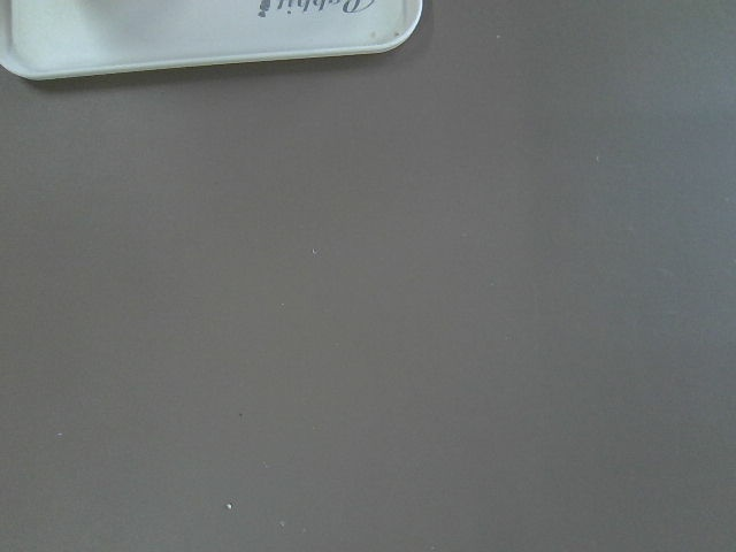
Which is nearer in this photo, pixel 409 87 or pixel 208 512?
pixel 208 512

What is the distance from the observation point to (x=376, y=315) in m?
0.369

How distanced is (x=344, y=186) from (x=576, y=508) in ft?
0.885

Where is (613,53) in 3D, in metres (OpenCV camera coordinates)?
(0.176, -0.162, 0.384)

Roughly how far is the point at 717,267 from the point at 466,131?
198 mm

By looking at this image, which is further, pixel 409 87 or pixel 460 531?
pixel 409 87

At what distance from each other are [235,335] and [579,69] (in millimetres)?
307

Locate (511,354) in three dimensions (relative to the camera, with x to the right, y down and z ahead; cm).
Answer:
(9.8, 5.2, 36.6)

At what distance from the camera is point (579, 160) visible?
14.86 inches

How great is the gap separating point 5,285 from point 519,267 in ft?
1.171

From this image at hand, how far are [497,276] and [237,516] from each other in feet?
0.786

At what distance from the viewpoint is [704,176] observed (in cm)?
37.6

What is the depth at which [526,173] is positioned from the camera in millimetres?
377

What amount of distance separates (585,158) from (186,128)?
0.928 ft

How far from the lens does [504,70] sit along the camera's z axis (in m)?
0.383

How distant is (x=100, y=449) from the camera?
36.1 centimetres

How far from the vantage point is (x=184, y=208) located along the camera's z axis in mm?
375

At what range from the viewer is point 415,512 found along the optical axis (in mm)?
358

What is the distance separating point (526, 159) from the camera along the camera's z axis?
37.7cm

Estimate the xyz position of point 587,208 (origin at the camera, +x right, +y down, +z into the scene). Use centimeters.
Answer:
(15.3, -4.9, 37.5)
